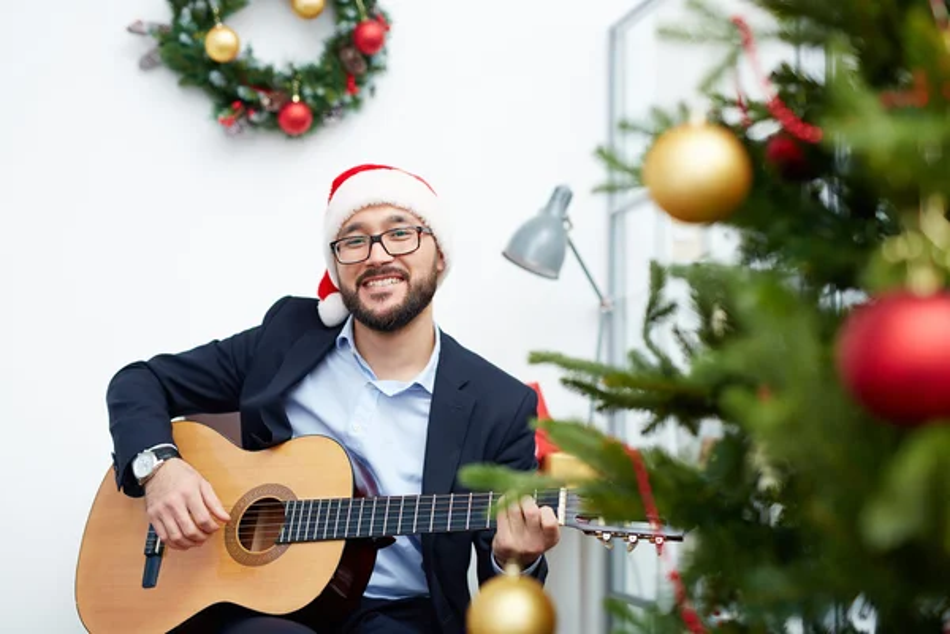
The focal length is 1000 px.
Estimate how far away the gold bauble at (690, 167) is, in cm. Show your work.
Edges: (642, 172), (752, 172)
Actual size ≈ 7.9 cm
Apparent size = 752 - 642 = 110 px
Distance from the camera = focal length · actual size / apparent size = 1000 · 7.9 / 110 = 71.8 cm
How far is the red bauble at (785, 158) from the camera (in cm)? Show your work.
Edges: (788, 133), (788, 179)
Actual size ≈ 3.6 cm
Apparent size = 179 - 133 = 46 px
Distance from the camera = focal length · actual size / apparent size = 1000 · 3.6 / 46 = 78.3 cm
